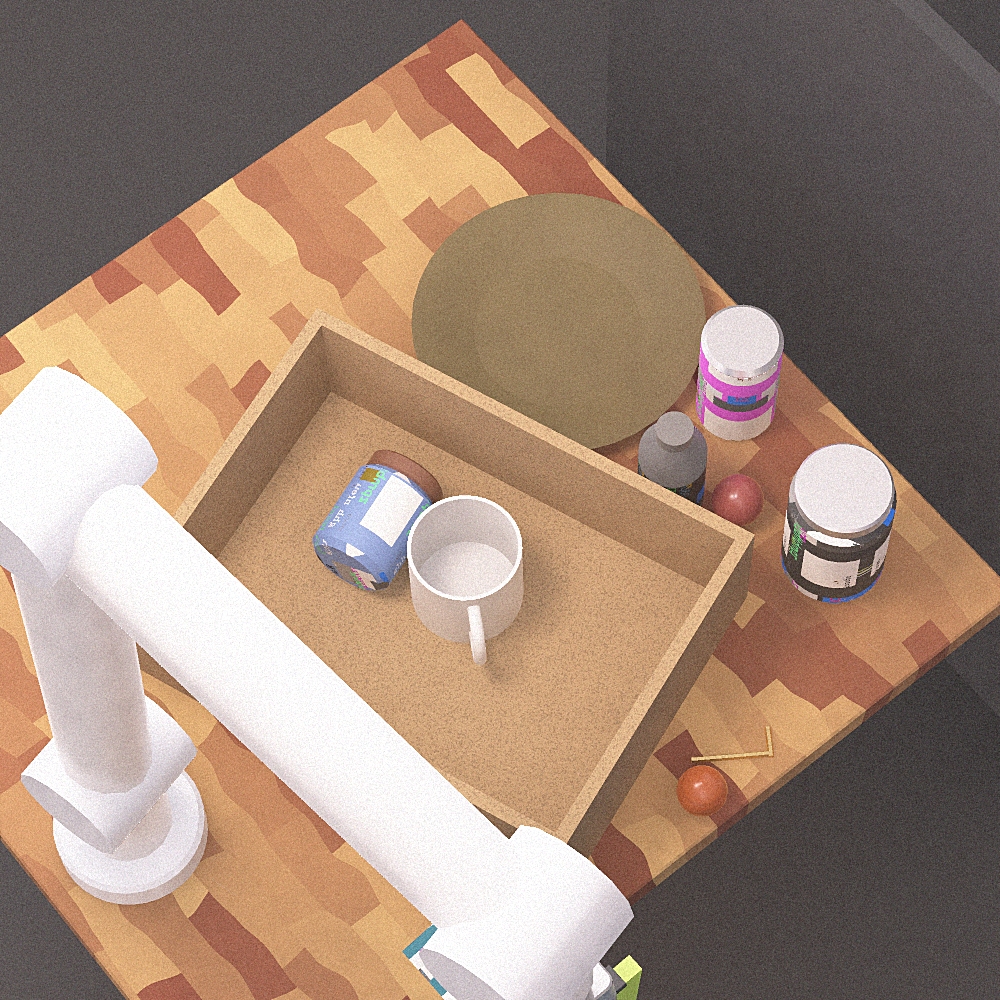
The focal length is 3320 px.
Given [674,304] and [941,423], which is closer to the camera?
[674,304]

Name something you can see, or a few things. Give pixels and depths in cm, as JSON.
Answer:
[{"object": "ball", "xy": [702, 791], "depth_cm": 257.3}, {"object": "can", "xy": [739, 372], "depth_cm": 263.5}]

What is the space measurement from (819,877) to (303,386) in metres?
0.943

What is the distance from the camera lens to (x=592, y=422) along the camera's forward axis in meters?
2.740

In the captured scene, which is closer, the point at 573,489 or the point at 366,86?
the point at 573,489

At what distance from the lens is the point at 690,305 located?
9.109ft

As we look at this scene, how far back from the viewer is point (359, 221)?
2839 millimetres

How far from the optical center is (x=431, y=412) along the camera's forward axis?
268.8 centimetres

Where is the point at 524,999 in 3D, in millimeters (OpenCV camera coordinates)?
(14, 294, 1956)

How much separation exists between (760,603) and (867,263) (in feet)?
1.474

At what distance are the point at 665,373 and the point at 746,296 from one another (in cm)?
55.2

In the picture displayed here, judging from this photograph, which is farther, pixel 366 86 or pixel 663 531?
pixel 366 86

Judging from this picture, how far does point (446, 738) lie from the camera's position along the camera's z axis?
8.639 feet

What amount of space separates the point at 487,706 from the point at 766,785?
9.05 inches

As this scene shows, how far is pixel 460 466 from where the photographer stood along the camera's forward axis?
2.735 metres

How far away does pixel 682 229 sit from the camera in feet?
10.893

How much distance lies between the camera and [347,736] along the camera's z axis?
6.425 ft

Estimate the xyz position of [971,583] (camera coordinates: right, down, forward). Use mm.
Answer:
(381, 68, 2686)
